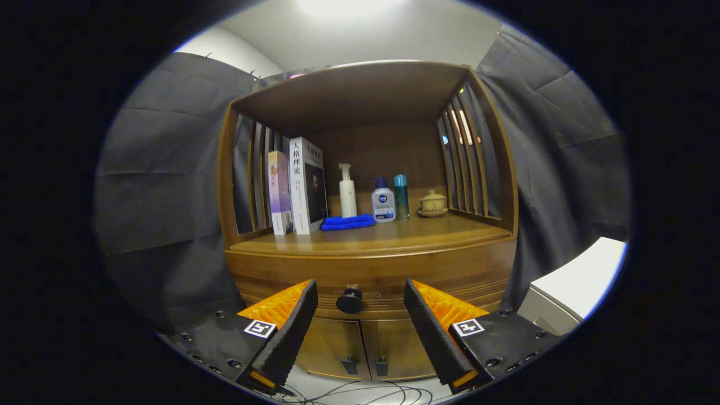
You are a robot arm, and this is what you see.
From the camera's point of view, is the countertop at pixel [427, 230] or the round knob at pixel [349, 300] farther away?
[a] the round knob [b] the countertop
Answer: [b]
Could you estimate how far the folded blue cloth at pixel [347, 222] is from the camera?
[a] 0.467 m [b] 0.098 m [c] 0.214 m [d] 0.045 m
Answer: [a]
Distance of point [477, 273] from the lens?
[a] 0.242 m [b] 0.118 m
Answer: [a]
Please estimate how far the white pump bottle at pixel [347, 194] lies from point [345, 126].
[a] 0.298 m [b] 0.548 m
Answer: [a]
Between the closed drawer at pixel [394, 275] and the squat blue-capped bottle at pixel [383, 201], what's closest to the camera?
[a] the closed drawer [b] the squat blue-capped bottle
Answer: [a]
